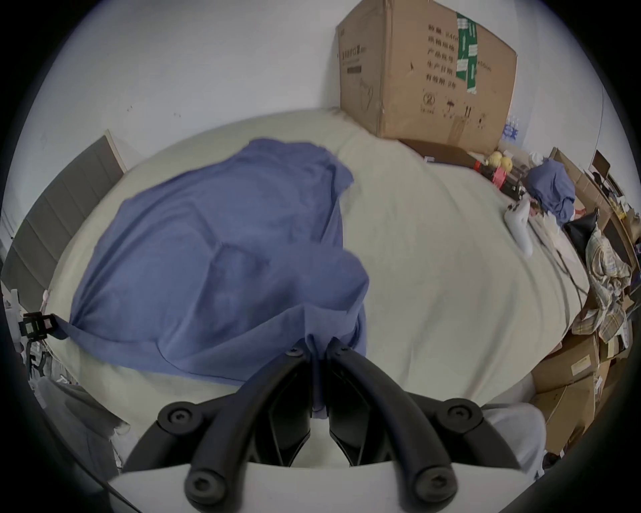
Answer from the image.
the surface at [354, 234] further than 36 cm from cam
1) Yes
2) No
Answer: 2
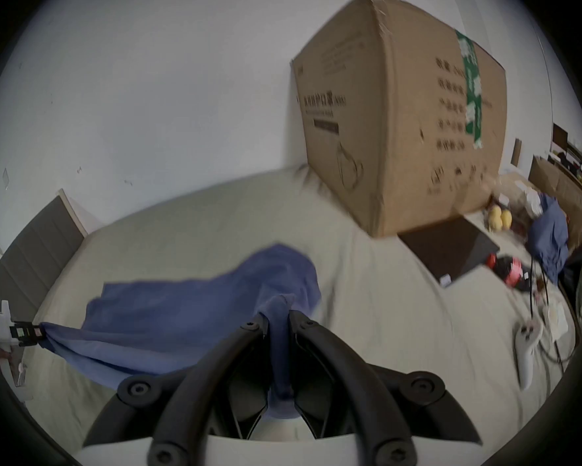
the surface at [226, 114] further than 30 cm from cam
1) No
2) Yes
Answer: 2
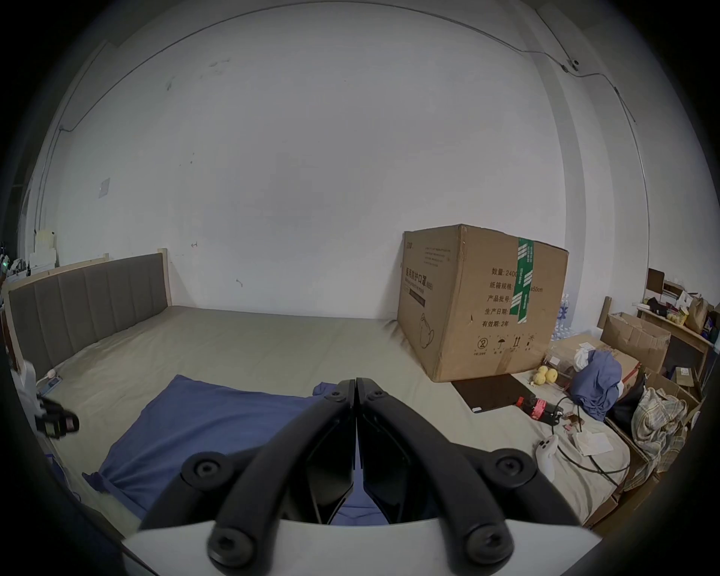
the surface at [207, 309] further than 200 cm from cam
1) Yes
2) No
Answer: 2
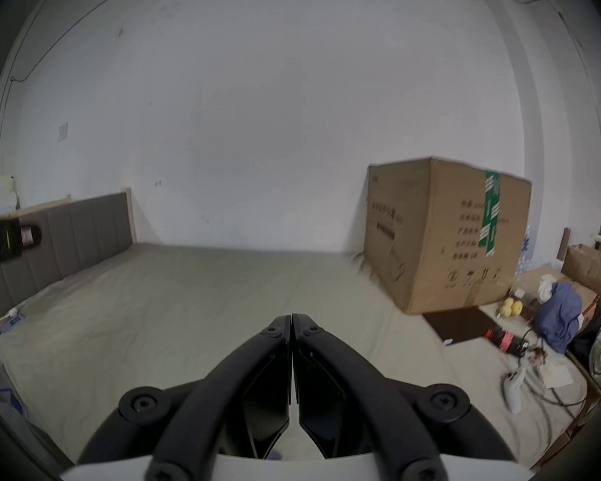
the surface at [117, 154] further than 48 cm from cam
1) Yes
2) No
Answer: 1
